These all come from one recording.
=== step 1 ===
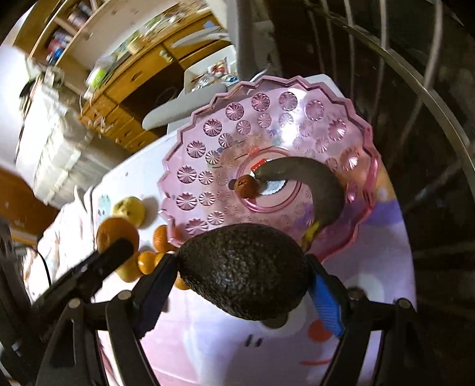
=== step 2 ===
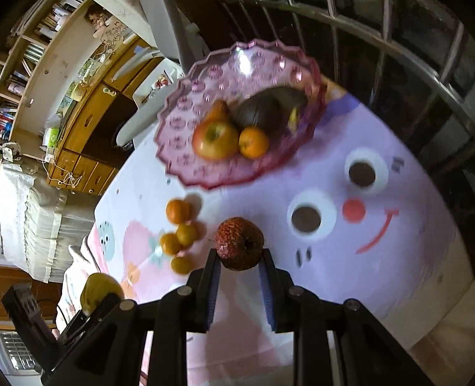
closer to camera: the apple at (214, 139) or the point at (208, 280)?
the point at (208, 280)
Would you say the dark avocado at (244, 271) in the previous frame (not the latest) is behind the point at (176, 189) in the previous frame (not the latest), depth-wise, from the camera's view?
no
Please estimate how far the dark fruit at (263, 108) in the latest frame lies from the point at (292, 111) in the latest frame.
4.8 centimetres
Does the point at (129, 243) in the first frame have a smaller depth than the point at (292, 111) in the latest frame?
yes
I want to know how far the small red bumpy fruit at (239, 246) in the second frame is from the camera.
10.7 centimetres
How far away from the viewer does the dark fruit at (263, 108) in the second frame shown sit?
24.8 centimetres
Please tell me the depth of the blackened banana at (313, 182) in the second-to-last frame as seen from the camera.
19.5 centimetres
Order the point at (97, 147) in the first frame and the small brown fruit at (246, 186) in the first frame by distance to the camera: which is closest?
the small brown fruit at (246, 186) in the first frame
